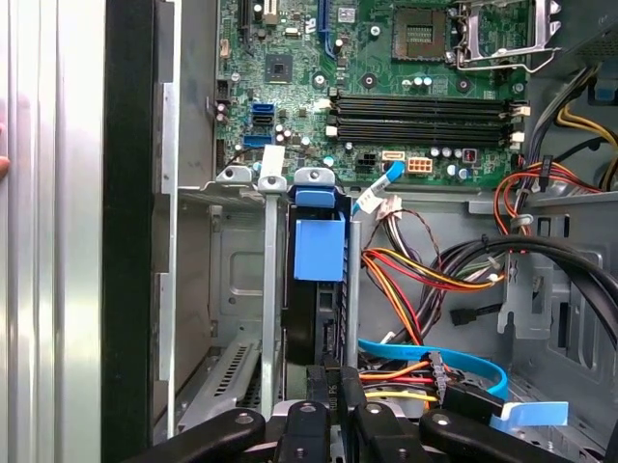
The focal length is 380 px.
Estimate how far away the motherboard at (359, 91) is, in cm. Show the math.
Actual size ≈ 24.2 cm
Edges: (216, 88), (524, 95)
Size in the image = √((524 - 216)² + (95 - 88)²) = 308 px
Distance = focal length × actual size / size in the image = 380 × 24.2 / 308 = 29.9 cm
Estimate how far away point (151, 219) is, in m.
0.148
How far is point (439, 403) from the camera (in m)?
0.156
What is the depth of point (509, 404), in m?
0.113
